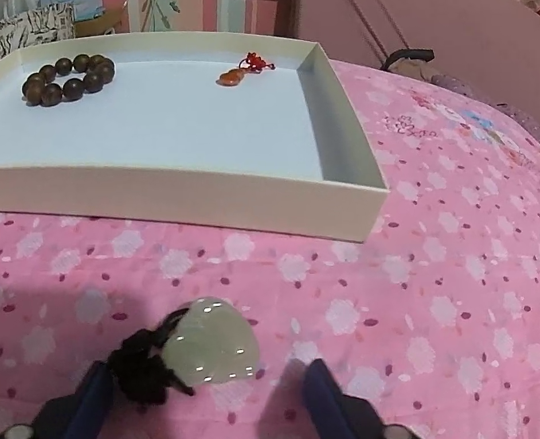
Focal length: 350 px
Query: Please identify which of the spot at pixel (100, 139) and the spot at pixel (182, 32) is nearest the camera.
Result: spot at pixel (100, 139)
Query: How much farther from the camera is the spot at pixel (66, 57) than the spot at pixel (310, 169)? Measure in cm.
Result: 9.3
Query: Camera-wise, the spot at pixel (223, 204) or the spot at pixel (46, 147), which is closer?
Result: spot at pixel (223, 204)
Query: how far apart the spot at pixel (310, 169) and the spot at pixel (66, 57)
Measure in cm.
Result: 29.5
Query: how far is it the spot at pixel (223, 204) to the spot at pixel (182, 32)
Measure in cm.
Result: 24.5
